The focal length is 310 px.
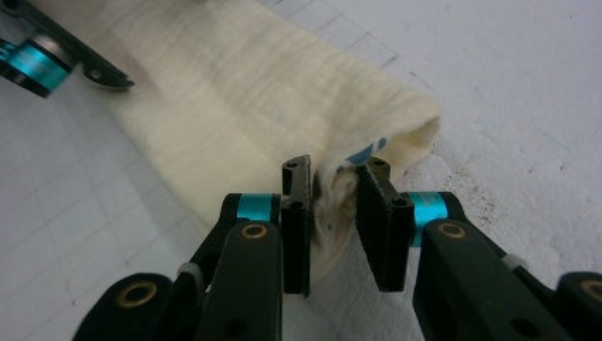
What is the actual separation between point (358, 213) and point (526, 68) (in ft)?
0.325

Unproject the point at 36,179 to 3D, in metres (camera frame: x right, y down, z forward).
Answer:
(-0.125, 0.005, 0.144)

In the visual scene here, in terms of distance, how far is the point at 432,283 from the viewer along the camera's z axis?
0.063 m

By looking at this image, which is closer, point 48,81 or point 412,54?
point 48,81

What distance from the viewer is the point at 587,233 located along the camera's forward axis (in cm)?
9.9

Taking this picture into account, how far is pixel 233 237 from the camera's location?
0.065 meters

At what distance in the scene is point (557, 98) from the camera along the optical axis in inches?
4.69

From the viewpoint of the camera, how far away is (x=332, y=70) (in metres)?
0.125

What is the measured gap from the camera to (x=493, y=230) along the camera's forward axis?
103 millimetres

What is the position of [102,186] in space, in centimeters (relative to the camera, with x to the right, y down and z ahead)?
(-8.8, 0.7, 13.6)

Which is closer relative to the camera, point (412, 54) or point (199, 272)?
point (199, 272)

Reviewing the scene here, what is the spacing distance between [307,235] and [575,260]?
0.290ft

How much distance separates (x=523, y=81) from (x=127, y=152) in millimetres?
174

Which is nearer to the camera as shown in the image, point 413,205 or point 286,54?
point 413,205

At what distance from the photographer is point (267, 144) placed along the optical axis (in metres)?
0.116

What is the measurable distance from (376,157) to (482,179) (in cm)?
4.2

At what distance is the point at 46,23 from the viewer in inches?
4.20

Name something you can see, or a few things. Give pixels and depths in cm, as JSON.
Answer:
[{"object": "gridded white desk", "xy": [511, 85], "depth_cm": 12.4}, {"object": "cream cloth", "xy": [234, 91], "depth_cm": 13.4}]
